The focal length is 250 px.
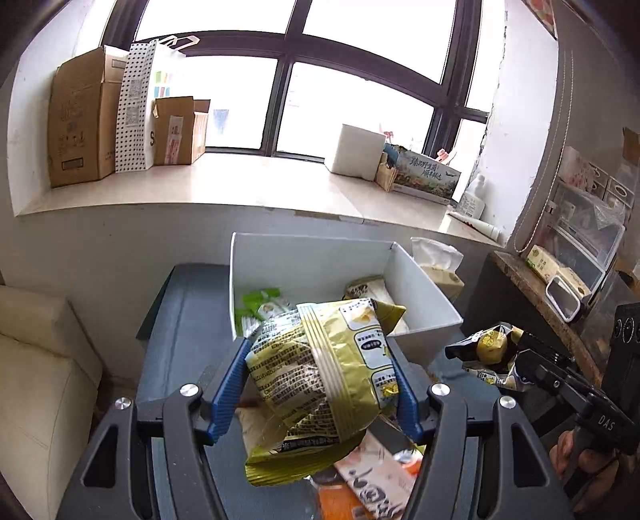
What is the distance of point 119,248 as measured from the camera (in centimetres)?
39.0

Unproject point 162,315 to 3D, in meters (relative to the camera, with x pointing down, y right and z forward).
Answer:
(0.061, -0.249, 0.340)

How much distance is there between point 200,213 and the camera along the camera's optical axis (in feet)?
1.316

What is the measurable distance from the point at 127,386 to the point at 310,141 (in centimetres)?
121.5

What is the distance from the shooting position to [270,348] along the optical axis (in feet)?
0.331

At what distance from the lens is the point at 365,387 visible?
0.083 meters

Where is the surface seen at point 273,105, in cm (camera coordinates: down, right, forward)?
(-63.4, -15.8, 73.8)

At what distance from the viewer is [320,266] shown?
16.44 inches

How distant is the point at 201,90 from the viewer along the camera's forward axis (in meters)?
0.648

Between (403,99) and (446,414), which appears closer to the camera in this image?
(446,414)

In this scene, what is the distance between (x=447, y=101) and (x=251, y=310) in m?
1.165

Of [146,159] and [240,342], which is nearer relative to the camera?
[240,342]

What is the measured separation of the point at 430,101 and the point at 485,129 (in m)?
0.296

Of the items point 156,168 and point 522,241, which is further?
point 522,241

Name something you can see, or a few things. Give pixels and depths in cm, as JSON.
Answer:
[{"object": "blue table", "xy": [180, 320], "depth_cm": 34.0}, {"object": "white box", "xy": [424, 296], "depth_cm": 36.2}, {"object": "green packet", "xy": [260, 298], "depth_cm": 38.7}, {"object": "yellow bag", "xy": [320, 372], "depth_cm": 8.7}]

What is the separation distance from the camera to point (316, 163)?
872mm

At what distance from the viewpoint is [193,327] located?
338 mm
